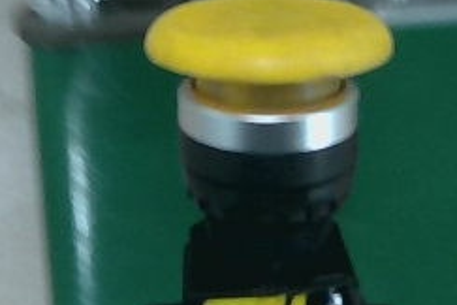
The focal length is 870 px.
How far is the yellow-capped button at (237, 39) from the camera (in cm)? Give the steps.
Actual size: about 4.2 cm
Endpoints: (145, 39), (393, 39)
Size in the image = 393 - 145 = 248 px
Depth = focal length * actual size / size in the image = 870 * 4.2 / 248 = 14.7 cm
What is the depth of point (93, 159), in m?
0.234
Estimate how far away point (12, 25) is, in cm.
28.6
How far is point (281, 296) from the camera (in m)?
0.143
